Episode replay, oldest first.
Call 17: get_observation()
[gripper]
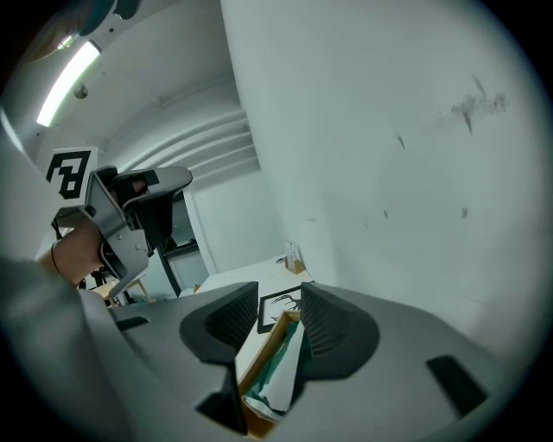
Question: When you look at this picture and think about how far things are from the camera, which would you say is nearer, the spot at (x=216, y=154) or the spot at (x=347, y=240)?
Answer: the spot at (x=347, y=240)

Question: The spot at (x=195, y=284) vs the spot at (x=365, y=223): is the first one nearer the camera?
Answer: no

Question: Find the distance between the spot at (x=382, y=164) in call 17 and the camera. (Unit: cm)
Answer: 8.7 cm

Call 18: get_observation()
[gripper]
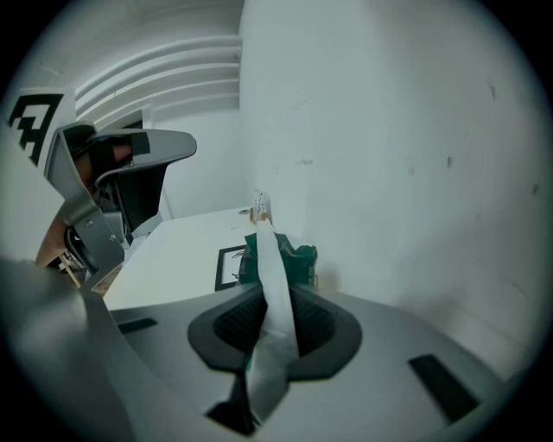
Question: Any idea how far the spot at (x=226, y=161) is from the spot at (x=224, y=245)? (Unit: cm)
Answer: 99.6 cm

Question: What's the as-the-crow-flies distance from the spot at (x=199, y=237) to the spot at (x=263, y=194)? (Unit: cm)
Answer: 29.8 cm

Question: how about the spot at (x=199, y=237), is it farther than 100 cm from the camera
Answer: no

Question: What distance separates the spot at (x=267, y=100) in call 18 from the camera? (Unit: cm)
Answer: 31.1 cm

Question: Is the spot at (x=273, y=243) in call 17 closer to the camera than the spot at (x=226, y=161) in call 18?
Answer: no

